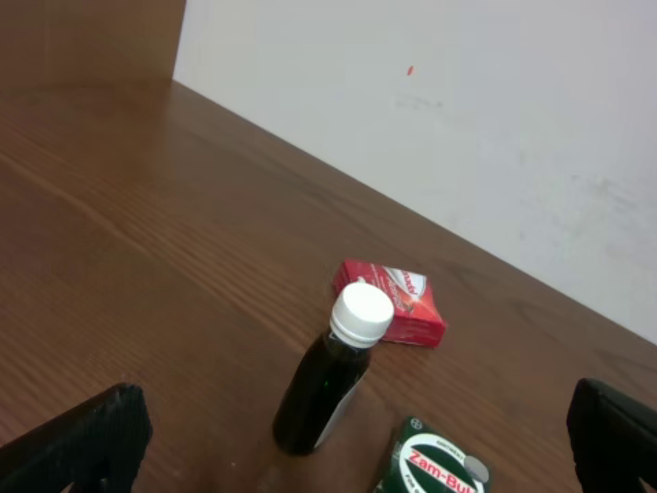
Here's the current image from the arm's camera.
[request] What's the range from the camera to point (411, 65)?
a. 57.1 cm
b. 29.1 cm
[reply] a
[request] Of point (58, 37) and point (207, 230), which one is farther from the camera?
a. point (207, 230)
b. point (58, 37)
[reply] b
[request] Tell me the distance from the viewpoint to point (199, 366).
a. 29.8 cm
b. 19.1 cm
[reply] a
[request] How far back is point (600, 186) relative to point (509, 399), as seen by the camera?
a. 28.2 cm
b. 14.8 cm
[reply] b
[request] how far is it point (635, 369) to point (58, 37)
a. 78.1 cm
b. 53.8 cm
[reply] a
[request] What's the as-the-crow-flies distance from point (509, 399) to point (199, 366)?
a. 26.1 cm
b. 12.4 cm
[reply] a
